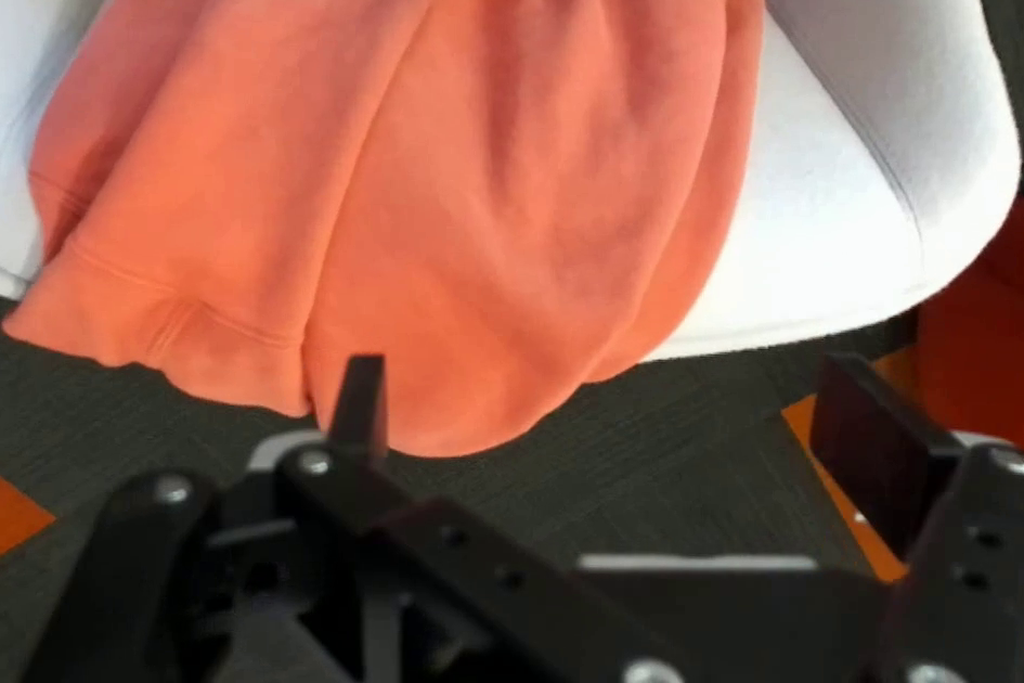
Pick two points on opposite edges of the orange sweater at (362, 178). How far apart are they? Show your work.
Actual size ≈ 29.2 cm
Edges: (31, 178), (741, 178)
Size in the image = 741 − 31 = 710 px
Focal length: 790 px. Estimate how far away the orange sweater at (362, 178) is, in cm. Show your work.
Distance = focal length × actual size ÷ size in the image = 790 × 29.2 ÷ 710 = 32.5 cm
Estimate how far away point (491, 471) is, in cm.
144.3
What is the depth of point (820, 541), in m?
1.60
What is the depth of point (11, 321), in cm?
31.9
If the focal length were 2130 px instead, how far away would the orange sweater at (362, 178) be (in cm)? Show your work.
Distance = focal length × actual size ÷ size in the image = 2130 × 29.2 ÷ 710 = 87.6 cm
